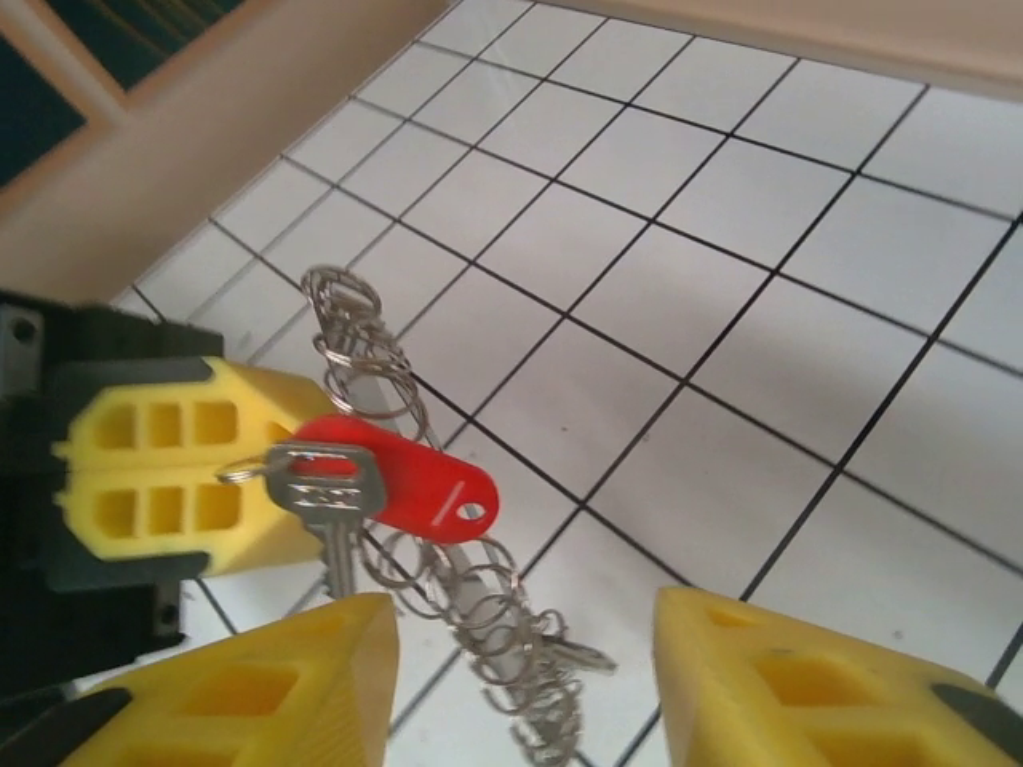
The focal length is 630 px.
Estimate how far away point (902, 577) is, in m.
0.305
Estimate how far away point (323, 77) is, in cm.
70.6
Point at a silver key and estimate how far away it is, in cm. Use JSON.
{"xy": [331, 504], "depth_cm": 13.1}
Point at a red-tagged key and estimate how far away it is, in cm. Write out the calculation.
Pixel: (432, 483)
Edge pixels: (377, 519), (408, 440)
Apparent size = sqrt((408 - 377)^2 + (519 - 440)^2) = 85 px
Real size: about 1.8 cm
Distance from the camera = focal length * real size / apparent size = 630 * 1.8 / 85 = 13.3 cm
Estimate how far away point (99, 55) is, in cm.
56.4
